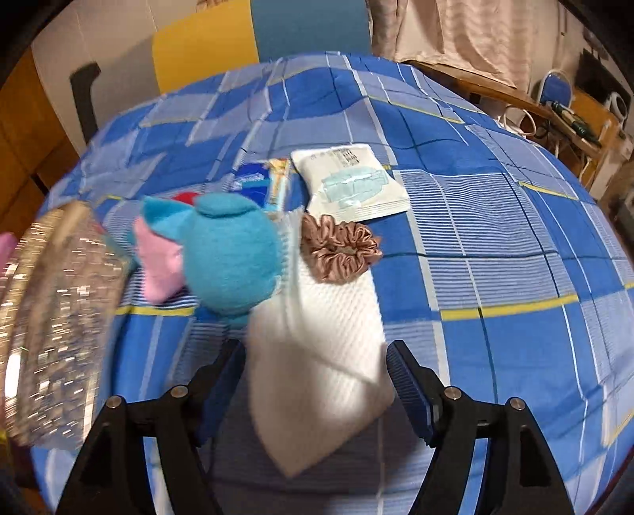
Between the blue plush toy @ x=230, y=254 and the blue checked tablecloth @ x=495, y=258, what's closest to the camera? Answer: blue plush toy
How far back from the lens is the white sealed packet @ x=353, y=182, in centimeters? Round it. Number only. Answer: 17
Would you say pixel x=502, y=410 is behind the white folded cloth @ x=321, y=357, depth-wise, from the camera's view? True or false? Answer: False
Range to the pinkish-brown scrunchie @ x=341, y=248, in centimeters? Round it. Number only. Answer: 14
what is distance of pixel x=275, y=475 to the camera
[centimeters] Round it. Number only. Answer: 10
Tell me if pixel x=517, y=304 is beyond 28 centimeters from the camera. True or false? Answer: False
